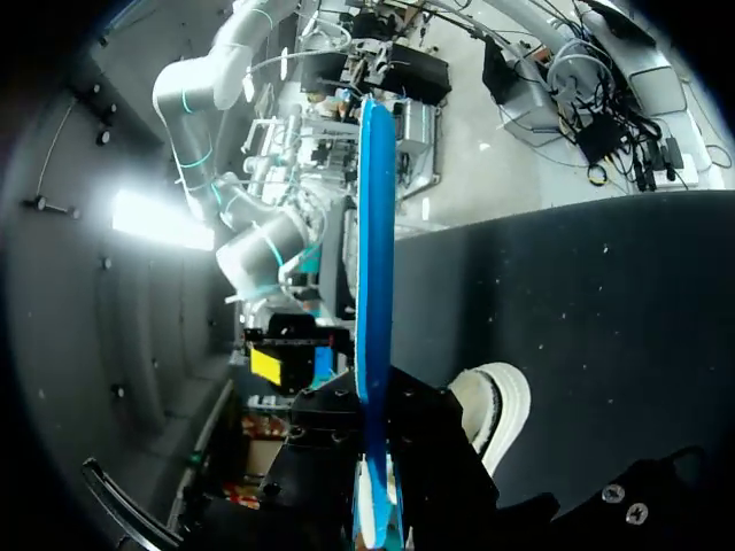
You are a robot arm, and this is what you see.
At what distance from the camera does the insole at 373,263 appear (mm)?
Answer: Roughly 71 millimeters.
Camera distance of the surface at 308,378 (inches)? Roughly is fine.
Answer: Somewhere near 12 inches.
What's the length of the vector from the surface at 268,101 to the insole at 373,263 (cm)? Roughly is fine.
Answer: It comes to 532 centimeters.
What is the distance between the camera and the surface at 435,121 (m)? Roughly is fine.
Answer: Depth: 1.62 meters.
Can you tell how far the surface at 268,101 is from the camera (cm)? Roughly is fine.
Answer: I'd say 344 centimeters.
